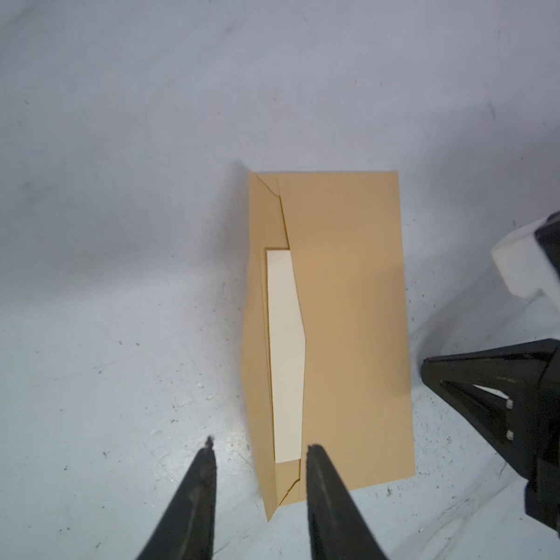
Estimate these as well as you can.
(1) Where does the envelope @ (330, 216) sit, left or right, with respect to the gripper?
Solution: right
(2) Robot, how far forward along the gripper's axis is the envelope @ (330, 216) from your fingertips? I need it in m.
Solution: 0.148
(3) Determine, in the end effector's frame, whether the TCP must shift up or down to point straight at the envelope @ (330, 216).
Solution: up
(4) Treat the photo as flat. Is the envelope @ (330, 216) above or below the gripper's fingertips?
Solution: above
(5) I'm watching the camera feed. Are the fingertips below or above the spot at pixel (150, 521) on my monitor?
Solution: above
